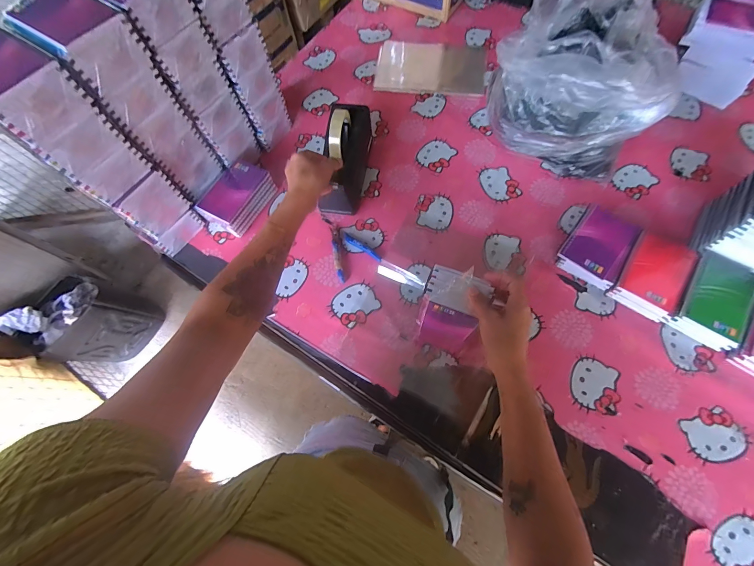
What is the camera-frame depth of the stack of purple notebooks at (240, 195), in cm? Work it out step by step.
Opposite edges: (259, 167), (210, 223)
Actual size across the line of sight: about 15.0 cm
Size in the image = sqrt((259 - 210)^2 + (223 - 167)^2) = 74 px
Focal length: about 330 px
Depth = focal length * actual size / size in the image = 330 * 15.0 / 74 = 66.9 cm
